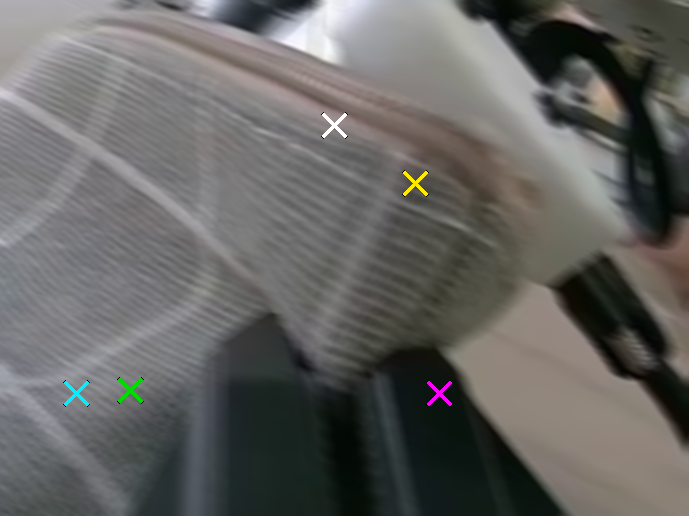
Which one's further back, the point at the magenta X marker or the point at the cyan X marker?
The point at the cyan X marker
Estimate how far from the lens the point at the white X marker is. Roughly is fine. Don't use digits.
Ninety-six millimetres
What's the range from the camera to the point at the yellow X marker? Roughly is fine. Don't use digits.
Eighty-seven millimetres
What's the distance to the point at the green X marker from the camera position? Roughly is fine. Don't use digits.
One hundred four millimetres
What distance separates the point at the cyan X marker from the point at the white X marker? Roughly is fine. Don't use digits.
Forty-two millimetres
